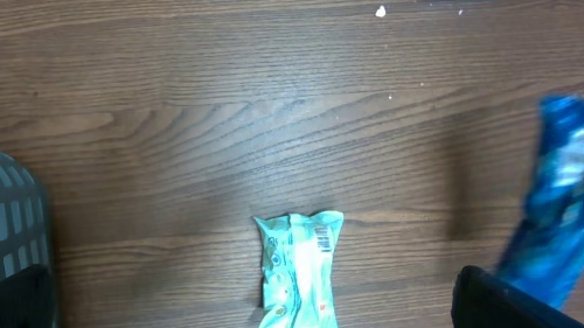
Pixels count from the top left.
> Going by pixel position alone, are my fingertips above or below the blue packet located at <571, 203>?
Below
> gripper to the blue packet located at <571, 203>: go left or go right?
Right
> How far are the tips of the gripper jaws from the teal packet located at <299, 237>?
26.7 cm
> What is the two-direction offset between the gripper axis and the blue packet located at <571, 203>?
23.1 cm to the right, 7.8 cm down
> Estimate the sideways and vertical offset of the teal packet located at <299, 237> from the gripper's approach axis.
4.8 cm to the right, 15.4 cm down
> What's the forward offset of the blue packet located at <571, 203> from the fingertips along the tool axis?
15.4 cm
